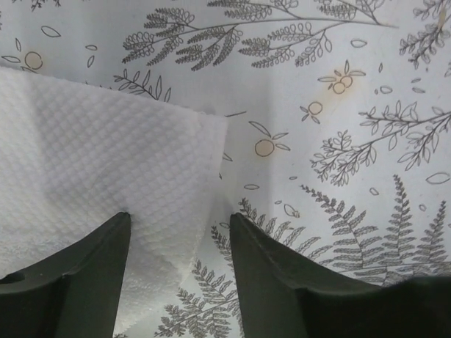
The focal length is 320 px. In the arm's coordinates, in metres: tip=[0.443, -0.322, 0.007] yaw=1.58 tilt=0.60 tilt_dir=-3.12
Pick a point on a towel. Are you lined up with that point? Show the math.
Towel: pixel (17, 153)
Spot straight below the gripper: (179, 216)
Offset right in the picture ≈ -0.075 m
Offset up in the picture ≈ 0.032 m
Picture right, in the arm's axes = (cos(yaw), sin(yaw)) = (cos(1.58), sin(1.58)) = (-0.009, 1.000)
Picture up, in the arm's axes = (-sin(yaw), cos(yaw)) = (-1.000, -0.009)
Move = offset right · picture right + offset up · picture up = -0.075 · (-0.009, 1.000) + 0.032 · (-1.000, -0.009) = (-0.031, -0.075) m
Target = tip + move = (0.443, -0.322) + (-0.031, -0.075) = (0.412, -0.397) m
Length of the move = √((-0.031)² + (-0.075)²) = 0.081 m
Lined up (within 0.02 m)? 0.081 ≥ 0.02, so no
